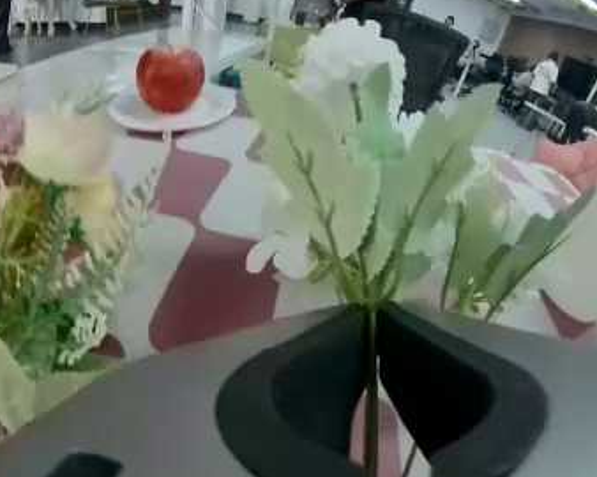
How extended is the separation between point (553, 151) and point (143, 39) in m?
2.372

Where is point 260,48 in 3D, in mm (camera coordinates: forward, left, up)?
(1353, 282, 1095)

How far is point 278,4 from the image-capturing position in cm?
127.9

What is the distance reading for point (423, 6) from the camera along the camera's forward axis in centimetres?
383.0

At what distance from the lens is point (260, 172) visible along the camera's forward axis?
24.8 centimetres

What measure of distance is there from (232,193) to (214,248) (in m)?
0.057

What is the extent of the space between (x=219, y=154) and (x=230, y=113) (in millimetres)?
92

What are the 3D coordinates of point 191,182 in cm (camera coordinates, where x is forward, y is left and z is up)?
(22.6, 9.2, 4.4)

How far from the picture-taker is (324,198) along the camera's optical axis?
9.7 centimetres

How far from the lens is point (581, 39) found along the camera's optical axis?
6.930 ft

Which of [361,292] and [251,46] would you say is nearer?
[361,292]

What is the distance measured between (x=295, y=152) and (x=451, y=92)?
17.628 ft

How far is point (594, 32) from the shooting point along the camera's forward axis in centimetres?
184.0

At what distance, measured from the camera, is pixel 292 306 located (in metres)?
0.166

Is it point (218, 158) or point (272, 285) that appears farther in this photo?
point (218, 158)

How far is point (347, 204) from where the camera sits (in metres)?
0.095

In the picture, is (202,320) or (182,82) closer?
(202,320)

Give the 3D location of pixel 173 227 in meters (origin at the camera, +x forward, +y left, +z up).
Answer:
(0.193, 0.089, 0.006)

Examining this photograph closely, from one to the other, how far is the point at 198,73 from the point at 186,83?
21 millimetres

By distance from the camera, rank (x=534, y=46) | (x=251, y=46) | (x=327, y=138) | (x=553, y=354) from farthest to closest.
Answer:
(x=534, y=46)
(x=251, y=46)
(x=327, y=138)
(x=553, y=354)

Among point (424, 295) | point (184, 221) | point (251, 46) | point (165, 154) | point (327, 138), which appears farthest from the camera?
point (251, 46)

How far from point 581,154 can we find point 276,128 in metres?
2.124

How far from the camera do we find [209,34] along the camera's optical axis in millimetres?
1302
